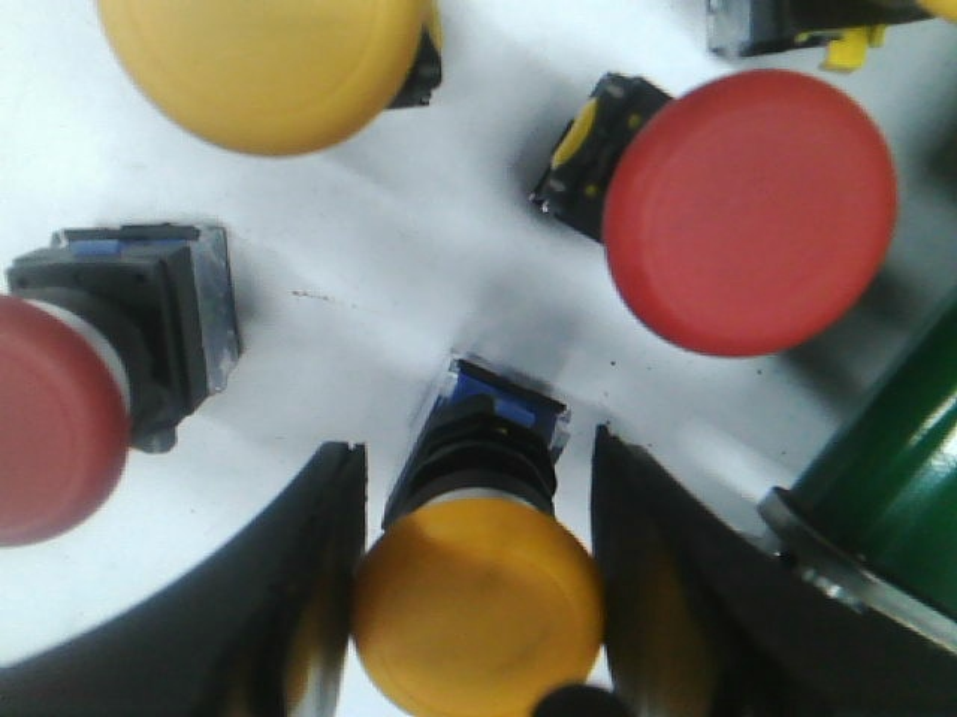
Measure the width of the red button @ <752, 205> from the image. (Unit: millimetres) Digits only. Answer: 38
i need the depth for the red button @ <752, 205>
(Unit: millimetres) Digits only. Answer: 95
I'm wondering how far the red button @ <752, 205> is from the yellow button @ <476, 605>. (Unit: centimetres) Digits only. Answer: 6.8
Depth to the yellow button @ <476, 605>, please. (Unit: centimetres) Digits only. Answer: 10.7
